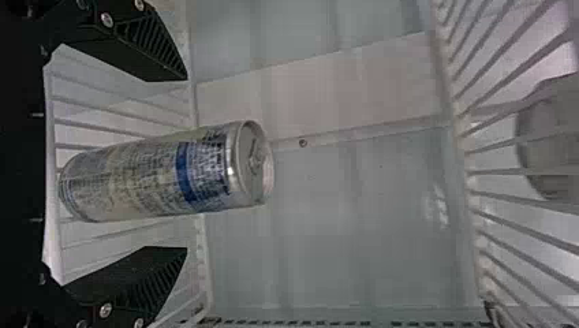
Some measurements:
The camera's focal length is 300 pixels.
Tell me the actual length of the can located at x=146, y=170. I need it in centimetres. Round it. 14 cm, roughly.
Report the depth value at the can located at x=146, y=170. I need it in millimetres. 171 mm, roughly.
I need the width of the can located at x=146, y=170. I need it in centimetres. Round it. Around 5 cm across.
